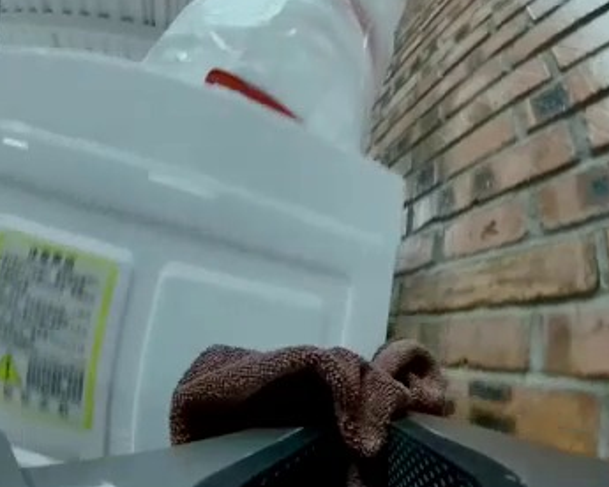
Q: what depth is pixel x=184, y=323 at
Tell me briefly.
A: Looks like 10.1 cm.
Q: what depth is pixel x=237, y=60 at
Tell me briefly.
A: Looks like 18.6 cm.
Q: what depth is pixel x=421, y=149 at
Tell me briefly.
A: Looks like 40.4 cm.
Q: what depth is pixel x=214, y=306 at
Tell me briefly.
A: Looks like 10.6 cm.
